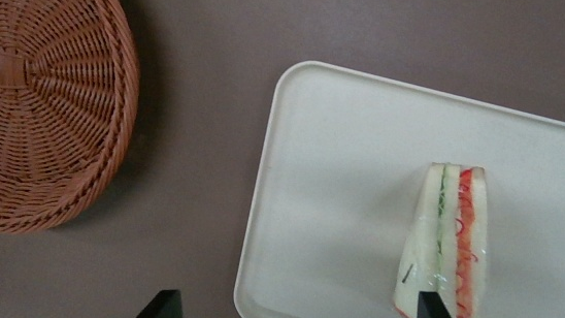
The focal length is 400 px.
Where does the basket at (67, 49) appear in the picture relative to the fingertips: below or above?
above
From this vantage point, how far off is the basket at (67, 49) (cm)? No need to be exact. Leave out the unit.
37
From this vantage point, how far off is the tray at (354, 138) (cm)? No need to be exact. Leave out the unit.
36
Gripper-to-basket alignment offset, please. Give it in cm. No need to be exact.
23 to the left, then 13 up
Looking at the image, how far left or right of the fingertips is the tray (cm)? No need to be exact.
3 to the right
